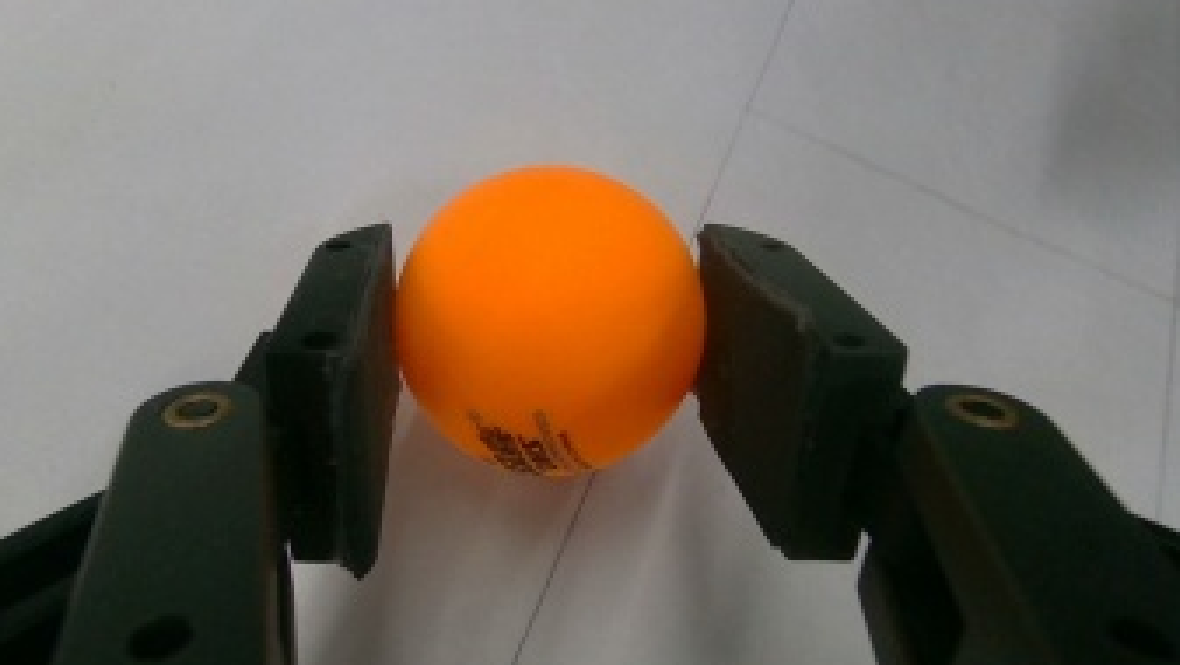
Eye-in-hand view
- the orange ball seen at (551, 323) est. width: 0.036 m.
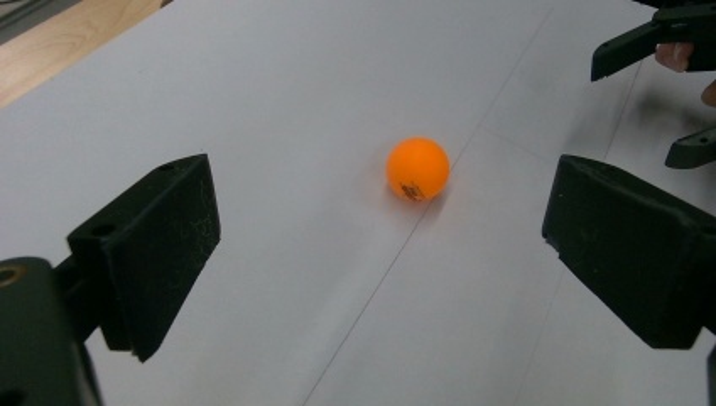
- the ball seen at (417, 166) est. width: 0.039 m.
